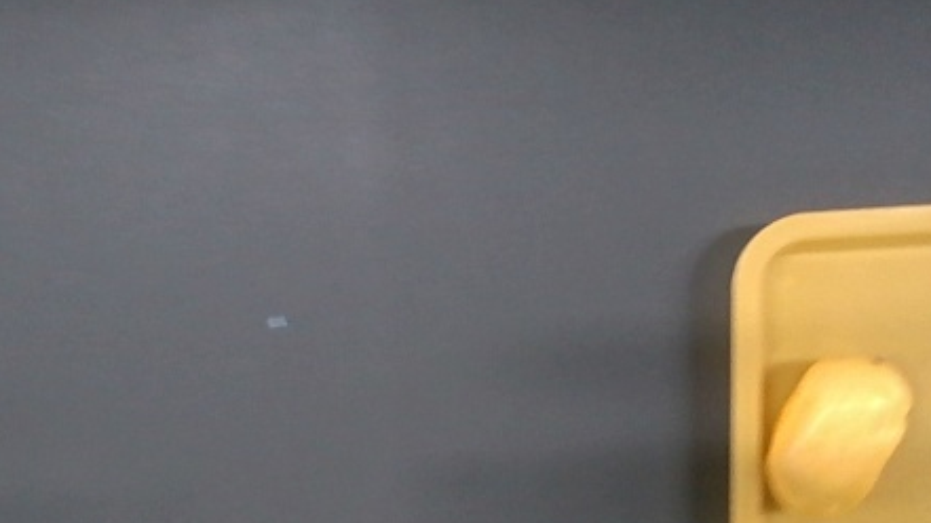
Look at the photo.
Input: If you measured the pale yellow potato @ (845, 414) with a tape, what would you get along its longest side?
Output: Looks like 0.092 meters.
